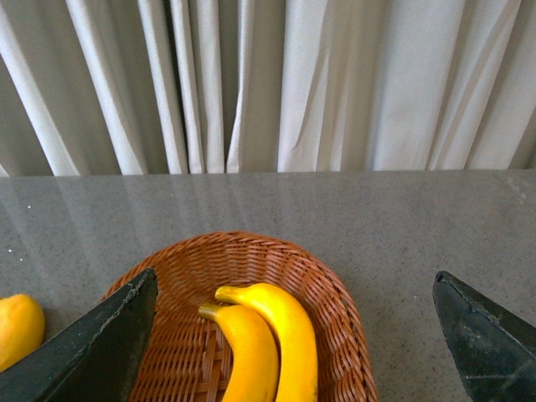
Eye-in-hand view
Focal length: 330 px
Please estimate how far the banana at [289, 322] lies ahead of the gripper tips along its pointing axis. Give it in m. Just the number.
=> 0.131
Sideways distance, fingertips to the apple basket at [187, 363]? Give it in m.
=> 0.084 left
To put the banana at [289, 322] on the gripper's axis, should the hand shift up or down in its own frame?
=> down
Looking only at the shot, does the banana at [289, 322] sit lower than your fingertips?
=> Yes
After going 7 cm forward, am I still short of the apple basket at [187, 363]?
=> Yes
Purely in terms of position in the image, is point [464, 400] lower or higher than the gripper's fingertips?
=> Lower
